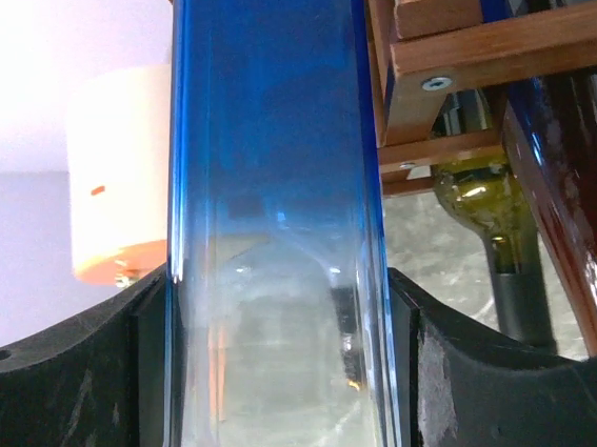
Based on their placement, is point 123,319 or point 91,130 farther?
point 91,130

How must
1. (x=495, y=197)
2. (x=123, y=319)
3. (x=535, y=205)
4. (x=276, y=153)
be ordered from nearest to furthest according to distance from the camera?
(x=123, y=319) < (x=276, y=153) < (x=535, y=205) < (x=495, y=197)

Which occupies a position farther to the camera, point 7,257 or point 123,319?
point 7,257

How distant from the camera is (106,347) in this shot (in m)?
0.087

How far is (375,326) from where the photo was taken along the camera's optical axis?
0.398 ft

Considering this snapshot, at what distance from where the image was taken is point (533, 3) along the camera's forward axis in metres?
0.142

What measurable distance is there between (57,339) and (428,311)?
74 millimetres

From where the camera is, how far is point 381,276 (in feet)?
0.409

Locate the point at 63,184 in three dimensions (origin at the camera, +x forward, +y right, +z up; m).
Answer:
(0.879, -0.453, 0.075)

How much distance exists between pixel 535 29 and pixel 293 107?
0.205 ft

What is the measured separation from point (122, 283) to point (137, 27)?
0.263 metres

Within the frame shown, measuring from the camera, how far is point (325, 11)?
5.20 inches

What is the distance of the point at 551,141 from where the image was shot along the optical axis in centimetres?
15.6

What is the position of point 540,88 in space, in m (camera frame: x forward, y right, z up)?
(0.154, 0.083, 0.046)

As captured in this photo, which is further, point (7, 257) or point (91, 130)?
point (7, 257)

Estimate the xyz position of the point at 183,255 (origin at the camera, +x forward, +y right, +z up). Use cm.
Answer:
(12.3, -3.1, -0.8)

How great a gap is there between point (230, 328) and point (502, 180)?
0.585ft

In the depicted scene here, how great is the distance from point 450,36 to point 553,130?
0.072m

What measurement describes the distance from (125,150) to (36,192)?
56.9 cm

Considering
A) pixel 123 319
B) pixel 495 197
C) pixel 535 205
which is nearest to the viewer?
pixel 123 319

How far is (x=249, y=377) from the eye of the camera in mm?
118

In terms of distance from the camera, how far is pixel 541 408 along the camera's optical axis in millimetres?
49

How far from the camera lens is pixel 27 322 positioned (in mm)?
794
